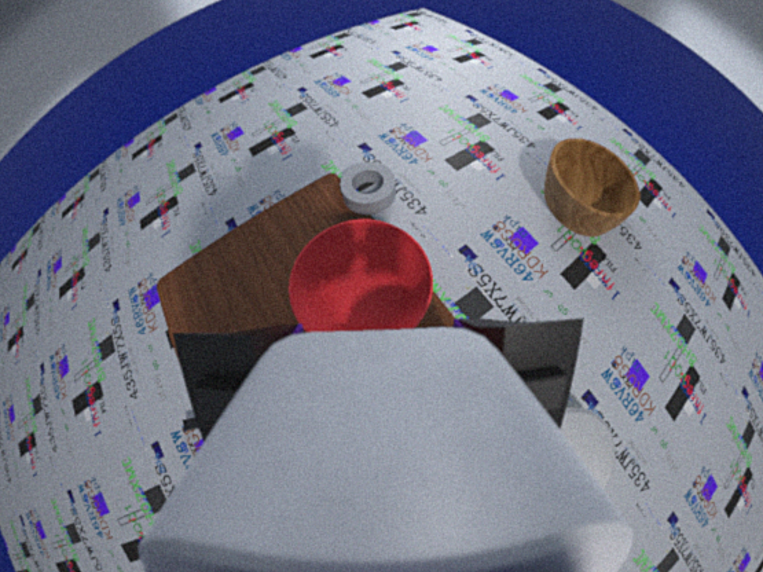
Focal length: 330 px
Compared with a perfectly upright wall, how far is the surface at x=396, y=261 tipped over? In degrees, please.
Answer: Approximately 35 degrees
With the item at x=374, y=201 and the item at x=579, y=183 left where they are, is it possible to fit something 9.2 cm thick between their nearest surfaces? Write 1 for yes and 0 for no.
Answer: 1
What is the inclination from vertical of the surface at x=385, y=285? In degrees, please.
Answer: Approximately 90 degrees
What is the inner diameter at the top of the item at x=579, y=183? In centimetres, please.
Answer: Approximately 9.7 cm
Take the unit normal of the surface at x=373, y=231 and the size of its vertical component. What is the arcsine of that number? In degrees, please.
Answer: Approximately 23 degrees
